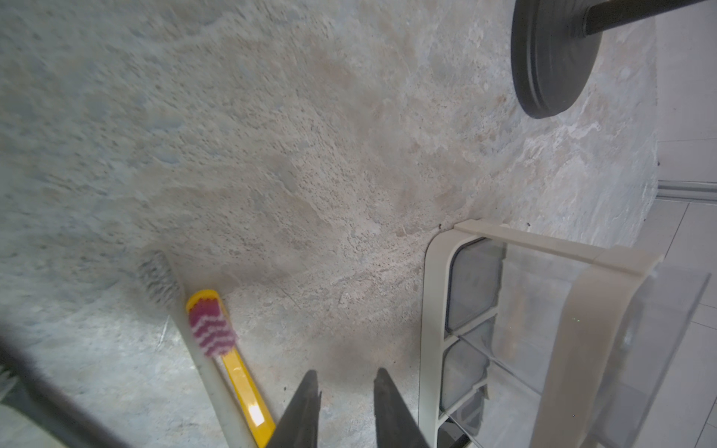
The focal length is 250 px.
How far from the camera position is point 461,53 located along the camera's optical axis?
150mm

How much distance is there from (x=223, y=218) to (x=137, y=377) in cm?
6.7

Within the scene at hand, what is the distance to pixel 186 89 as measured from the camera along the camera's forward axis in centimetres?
8.7

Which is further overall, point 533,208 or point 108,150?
point 533,208

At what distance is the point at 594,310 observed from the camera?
0.105 metres

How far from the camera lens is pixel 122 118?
8.0 centimetres

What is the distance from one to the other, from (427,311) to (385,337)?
0.122 feet

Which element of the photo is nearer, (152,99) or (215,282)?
(152,99)

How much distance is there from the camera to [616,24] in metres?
0.169

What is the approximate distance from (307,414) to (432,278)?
0.126 m

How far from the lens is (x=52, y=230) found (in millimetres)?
77

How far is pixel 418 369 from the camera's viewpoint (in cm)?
20.4

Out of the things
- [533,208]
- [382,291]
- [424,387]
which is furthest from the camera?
[533,208]

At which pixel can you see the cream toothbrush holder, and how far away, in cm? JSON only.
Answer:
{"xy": [430, 310], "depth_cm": 18.2}

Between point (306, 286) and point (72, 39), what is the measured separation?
0.370 ft

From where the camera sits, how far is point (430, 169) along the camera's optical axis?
0.523ft

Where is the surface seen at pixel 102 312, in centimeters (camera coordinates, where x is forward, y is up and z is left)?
(8.8, -2.5, 8.7)

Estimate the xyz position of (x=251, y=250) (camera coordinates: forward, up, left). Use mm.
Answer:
(111, -6, 43)
